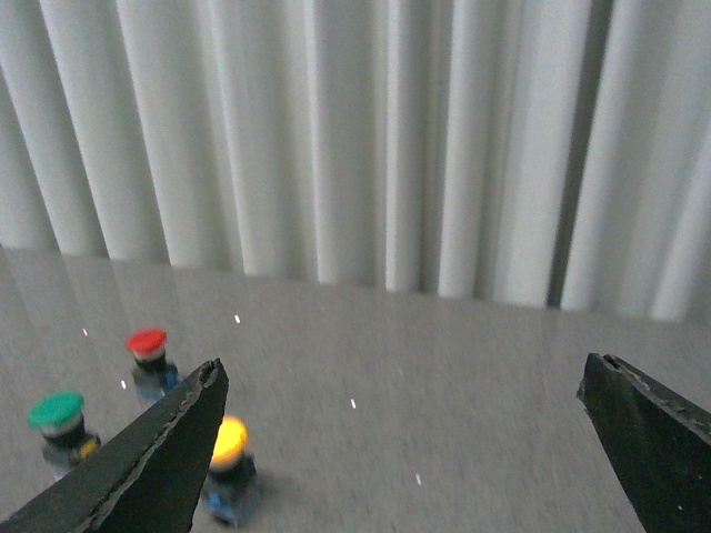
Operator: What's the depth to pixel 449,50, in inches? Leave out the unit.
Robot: 21.9
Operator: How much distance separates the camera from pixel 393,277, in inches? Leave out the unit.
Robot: 27.0
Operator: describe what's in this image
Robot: Three small dark bottles with red, green and yellow caps stand at the left of a grey table in front of a pale curtain, with two black gripper fingers in the foreground.
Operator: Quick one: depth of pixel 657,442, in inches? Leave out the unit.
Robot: 3.1
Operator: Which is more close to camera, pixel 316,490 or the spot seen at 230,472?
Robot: spot seen at 230,472
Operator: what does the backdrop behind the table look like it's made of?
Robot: It looks like pale grey fabric hanging in folds, like a curtain.
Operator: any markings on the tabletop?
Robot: small white dashes
